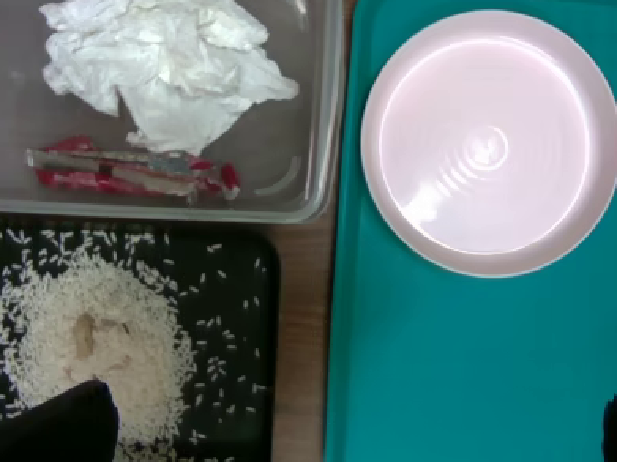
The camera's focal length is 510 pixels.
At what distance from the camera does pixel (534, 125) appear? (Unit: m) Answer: 0.363 metres
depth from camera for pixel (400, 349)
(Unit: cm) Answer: 37.2 centimetres
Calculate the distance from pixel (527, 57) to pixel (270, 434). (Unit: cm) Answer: 33.1 centimetres
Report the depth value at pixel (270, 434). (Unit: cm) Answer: 37.4 centimetres
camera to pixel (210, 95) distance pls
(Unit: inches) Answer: 13.8 inches
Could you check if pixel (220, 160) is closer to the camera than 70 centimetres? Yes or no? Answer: yes
